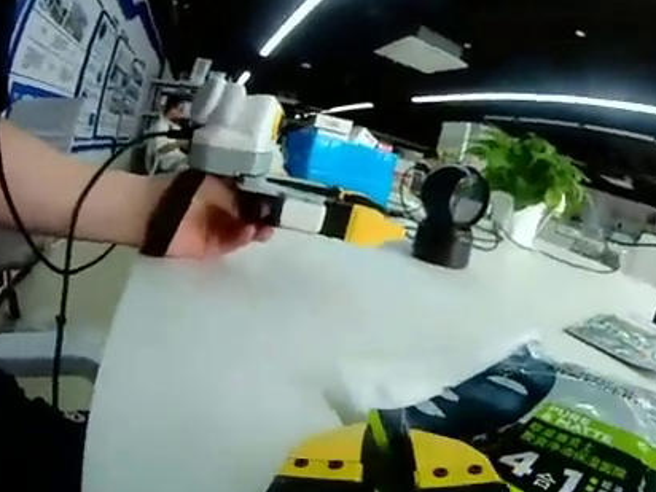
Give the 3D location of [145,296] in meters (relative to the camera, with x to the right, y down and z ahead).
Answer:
(-0.129, 0.032, 0.209)

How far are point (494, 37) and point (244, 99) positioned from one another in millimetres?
3849

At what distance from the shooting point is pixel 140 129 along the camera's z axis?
15.801 ft

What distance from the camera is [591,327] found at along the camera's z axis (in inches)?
10.46

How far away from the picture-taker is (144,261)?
266 millimetres

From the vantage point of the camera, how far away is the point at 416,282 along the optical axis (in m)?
0.342

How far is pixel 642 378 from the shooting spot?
17.1 centimetres

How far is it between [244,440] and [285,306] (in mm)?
129

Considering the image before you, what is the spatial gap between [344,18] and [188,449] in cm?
450.3

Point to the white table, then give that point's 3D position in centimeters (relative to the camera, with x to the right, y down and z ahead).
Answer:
[239, 335], at (-5.3, 5.1, 18.9)

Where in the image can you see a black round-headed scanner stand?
(448, 214)

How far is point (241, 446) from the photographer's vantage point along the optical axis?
0.109 m

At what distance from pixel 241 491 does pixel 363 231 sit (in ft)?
0.655

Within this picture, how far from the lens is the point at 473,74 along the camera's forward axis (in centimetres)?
392.6

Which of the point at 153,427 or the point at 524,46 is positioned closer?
the point at 153,427

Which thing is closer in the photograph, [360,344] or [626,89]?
[360,344]

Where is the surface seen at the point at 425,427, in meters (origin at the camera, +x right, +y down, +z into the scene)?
(0.036, 0.072, 0.115)

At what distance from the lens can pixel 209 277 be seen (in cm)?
26.3

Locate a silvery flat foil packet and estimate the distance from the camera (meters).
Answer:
(624,339), 0.235 meters

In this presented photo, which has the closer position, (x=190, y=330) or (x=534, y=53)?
(x=190, y=330)
